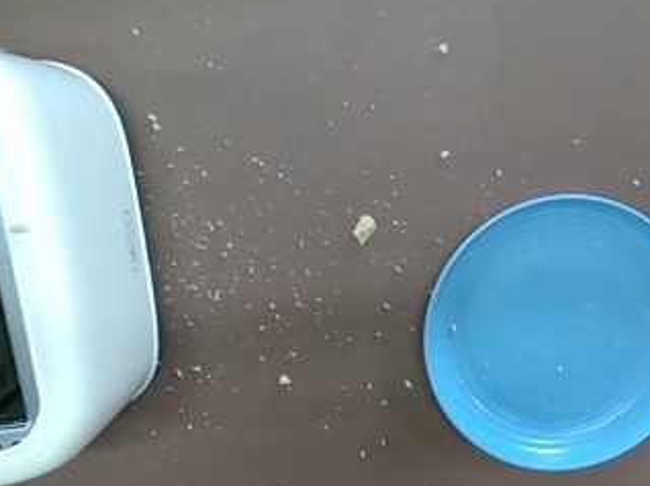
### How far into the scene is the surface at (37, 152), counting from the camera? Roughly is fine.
Roughly 402 millimetres.

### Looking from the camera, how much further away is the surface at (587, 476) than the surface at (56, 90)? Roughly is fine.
Roughly 121 millimetres.

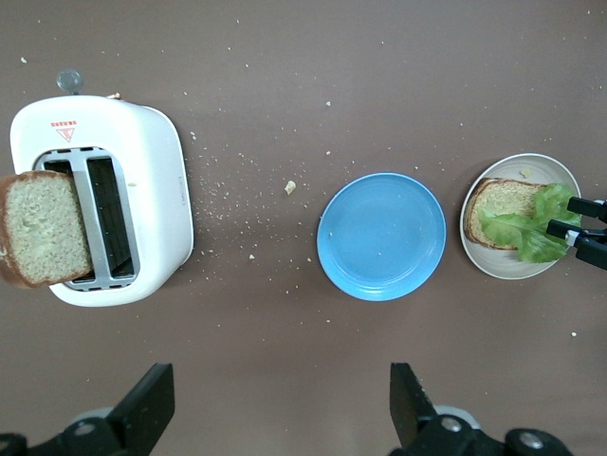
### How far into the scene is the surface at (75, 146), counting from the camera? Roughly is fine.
Roughly 362 millimetres.

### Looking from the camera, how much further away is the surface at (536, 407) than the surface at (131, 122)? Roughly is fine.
Roughly 298 millimetres.

